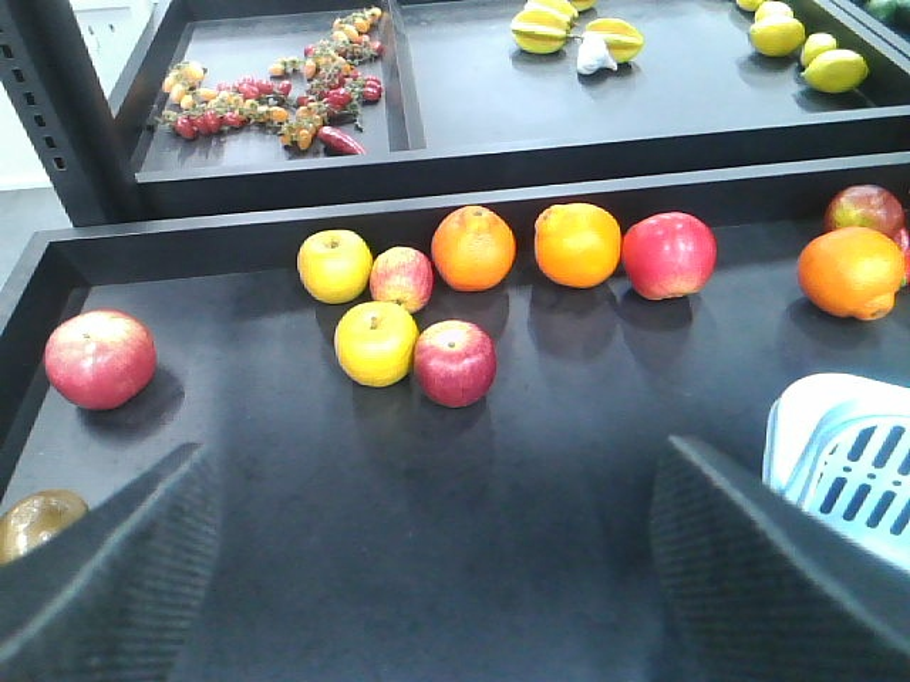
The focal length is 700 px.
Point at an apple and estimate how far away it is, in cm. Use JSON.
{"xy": [100, 354], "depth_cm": 63.0}
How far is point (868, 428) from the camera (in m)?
0.373
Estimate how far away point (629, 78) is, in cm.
113.4
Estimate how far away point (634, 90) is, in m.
1.104
